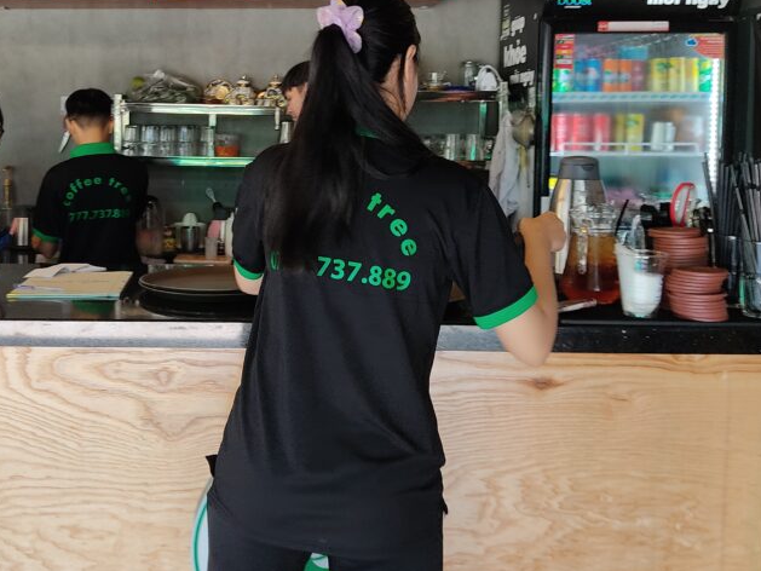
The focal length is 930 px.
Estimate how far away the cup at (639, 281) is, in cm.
168.0
